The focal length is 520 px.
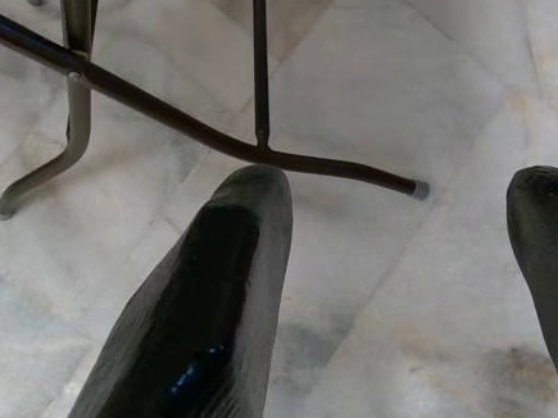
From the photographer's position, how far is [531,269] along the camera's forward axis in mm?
90

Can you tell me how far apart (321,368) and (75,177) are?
491 millimetres

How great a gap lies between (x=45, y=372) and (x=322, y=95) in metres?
0.568

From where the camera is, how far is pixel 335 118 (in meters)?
0.798

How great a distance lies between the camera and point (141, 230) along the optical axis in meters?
0.795

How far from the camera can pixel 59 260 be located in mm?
805

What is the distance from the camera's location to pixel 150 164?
32.69 inches

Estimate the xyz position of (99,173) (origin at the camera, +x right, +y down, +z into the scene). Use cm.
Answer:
(-28.3, -5.7, 84.3)

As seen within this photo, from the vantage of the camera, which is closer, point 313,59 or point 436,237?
point 436,237

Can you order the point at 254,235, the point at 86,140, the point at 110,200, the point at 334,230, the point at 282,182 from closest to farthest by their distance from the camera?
the point at 254,235 → the point at 282,182 → the point at 86,140 → the point at 334,230 → the point at 110,200

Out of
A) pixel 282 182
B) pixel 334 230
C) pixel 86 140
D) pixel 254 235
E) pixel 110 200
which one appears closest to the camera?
pixel 254 235

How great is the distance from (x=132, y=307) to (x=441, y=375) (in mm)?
654

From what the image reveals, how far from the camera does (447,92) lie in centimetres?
77.8

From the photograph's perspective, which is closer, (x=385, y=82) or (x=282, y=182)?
(x=282, y=182)

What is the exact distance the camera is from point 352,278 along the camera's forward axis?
2.324ft

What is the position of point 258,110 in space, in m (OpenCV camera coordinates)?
(-0.025, -0.126, 0.657)

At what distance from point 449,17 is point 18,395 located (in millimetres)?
860

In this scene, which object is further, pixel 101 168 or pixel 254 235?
pixel 101 168

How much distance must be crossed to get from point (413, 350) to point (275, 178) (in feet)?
2.052

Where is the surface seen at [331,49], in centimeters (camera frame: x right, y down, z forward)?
(8.8, -26.6, 84.0)

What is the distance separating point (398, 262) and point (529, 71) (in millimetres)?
372

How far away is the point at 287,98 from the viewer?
0.824 m

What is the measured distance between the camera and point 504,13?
2.634 ft
